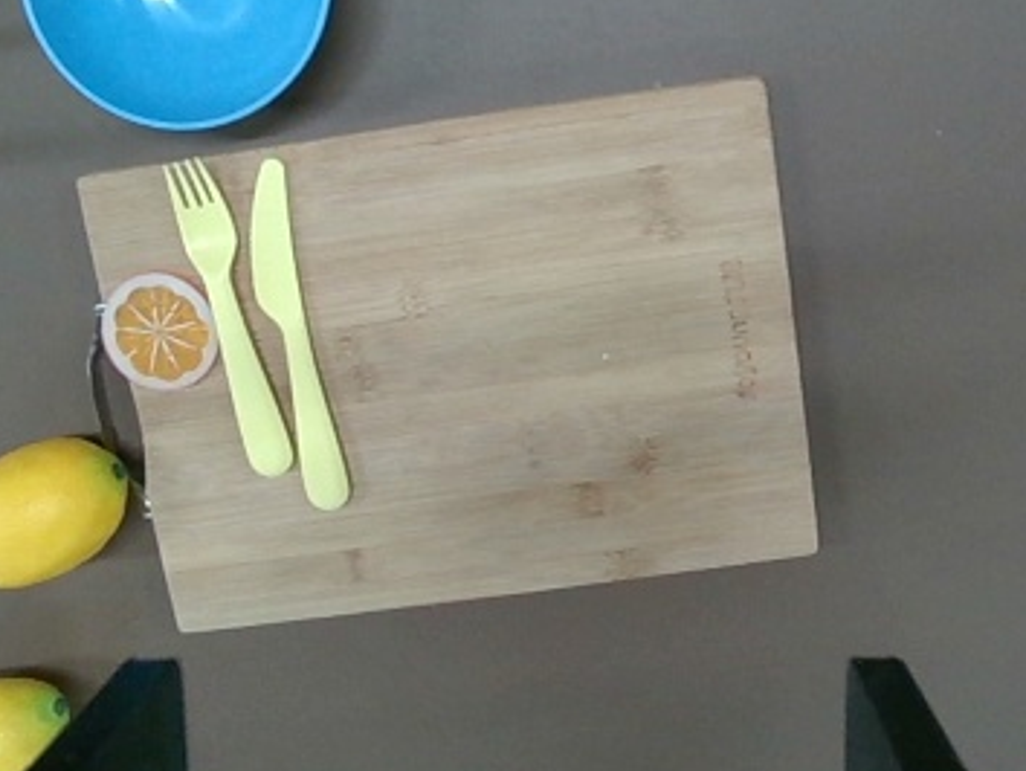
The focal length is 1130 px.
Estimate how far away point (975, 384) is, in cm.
56.0
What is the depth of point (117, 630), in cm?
58.7
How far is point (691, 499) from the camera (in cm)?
56.1
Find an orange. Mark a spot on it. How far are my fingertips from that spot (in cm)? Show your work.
Where the fingertips would meet: at (518, 683), depth ≈ 16.4 cm
Orange: at (157, 320), depth ≈ 54.2 cm
Ahead = object depth − fingertip depth = 54.2 − 16.4 = 37.8 cm
Right of the fingertips ≈ -19.8 cm
Down from the fingertips ≈ -3.3 cm
Straight-line distance = √(ahead² + right² + down²) = √(37.8² + (-19.8)² + (-3.3)²) = 42.8 cm
